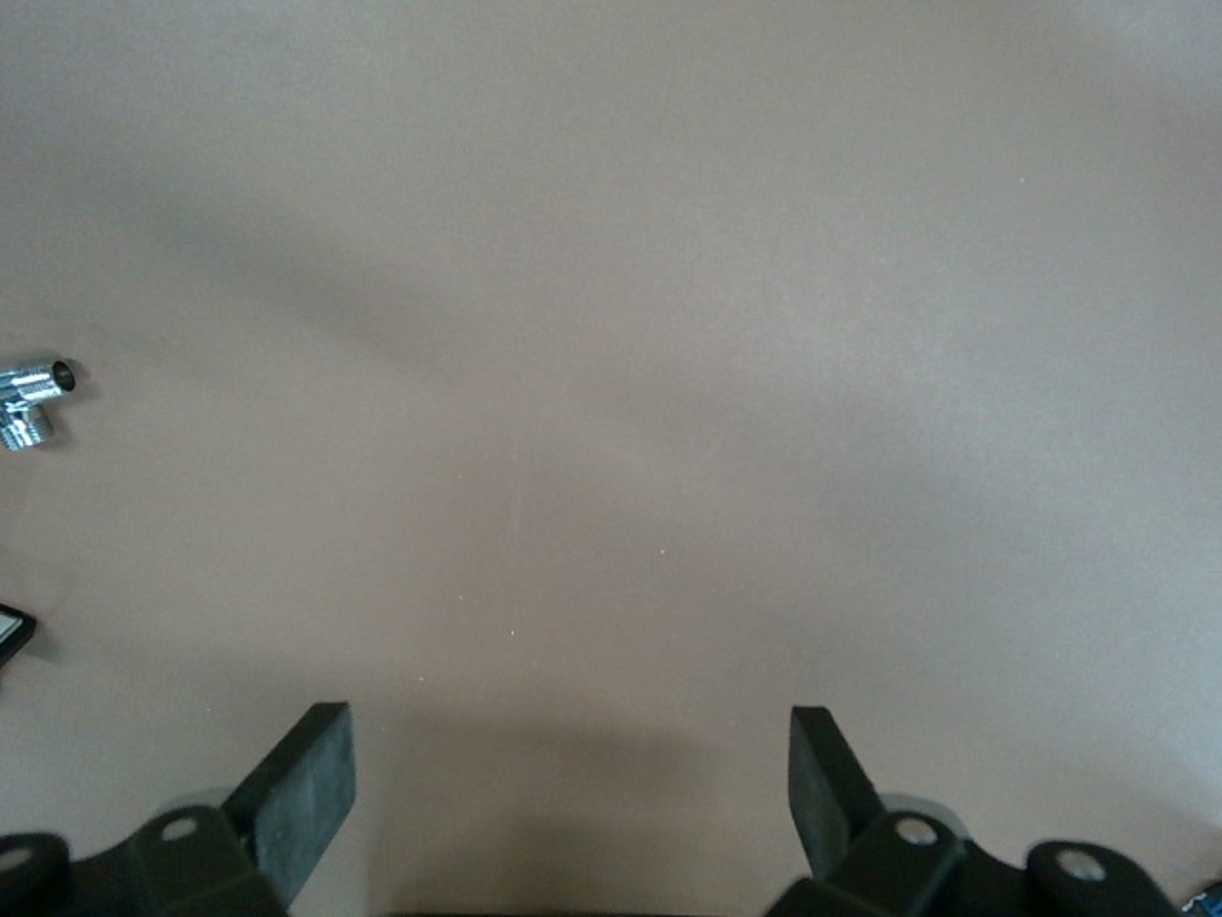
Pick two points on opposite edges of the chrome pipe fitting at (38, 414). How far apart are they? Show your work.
Actual span ≈ 3.9 cm
Endpoints: (38, 363), (38, 444)
Span in the image = 444 − 363 = 81 px
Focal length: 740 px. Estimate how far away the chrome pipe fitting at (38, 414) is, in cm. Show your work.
Distance = focal length × actual span / span in the image = 740 × 3.9 / 81 = 35.6 cm
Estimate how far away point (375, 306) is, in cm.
34.9
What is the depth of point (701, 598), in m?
0.419
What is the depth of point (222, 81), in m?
0.312
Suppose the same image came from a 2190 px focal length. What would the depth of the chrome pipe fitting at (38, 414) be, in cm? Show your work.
Distance = focal length × actual span / span in the image = 2190 × 3.9 / 81 = 105.4 cm
